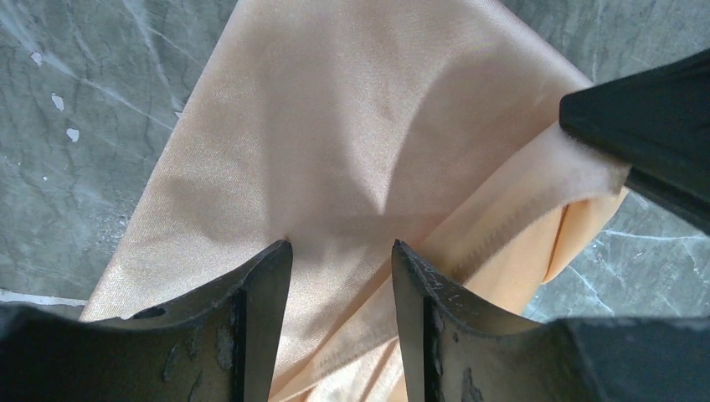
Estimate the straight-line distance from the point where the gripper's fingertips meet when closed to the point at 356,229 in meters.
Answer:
0.01

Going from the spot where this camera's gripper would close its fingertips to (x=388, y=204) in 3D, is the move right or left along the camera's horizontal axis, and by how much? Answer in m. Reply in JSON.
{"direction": "right", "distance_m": 0.021}

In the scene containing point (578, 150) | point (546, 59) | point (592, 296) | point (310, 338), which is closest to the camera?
point (578, 150)

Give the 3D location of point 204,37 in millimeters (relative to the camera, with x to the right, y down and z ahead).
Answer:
(-49, -54, 118)

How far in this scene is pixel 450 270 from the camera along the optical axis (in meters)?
0.14

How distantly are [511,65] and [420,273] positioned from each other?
0.09 m

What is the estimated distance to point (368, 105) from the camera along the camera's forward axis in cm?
13.3

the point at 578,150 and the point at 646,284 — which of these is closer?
the point at 578,150

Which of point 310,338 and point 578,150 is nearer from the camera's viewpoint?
point 578,150

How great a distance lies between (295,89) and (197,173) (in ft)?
0.15

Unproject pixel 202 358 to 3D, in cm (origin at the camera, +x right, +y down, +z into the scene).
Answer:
(-2.7, 2.8, 6.4)

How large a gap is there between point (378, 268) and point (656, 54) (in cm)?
15.2

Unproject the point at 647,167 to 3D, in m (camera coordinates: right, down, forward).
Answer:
(0.075, -0.009, 0.092)

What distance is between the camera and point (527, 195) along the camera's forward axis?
0.385ft

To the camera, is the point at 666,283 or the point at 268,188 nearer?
the point at 268,188

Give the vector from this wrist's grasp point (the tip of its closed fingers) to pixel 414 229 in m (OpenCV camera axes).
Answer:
(0.033, -0.006, 0.010)

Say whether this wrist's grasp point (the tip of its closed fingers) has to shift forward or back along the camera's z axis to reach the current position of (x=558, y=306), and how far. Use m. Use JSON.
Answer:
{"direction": "forward", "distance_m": 0.054}

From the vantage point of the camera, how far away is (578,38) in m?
0.14

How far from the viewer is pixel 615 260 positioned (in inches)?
7.79

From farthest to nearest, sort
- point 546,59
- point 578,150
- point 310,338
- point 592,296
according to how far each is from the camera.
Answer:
point 592,296
point 310,338
point 546,59
point 578,150

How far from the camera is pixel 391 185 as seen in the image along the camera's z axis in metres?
0.15

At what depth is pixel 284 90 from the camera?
126 mm

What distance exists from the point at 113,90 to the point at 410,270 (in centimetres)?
11.2

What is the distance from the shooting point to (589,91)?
108mm

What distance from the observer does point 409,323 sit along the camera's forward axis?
0.320ft

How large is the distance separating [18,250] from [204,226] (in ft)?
0.22

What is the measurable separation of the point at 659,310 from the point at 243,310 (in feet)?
0.85
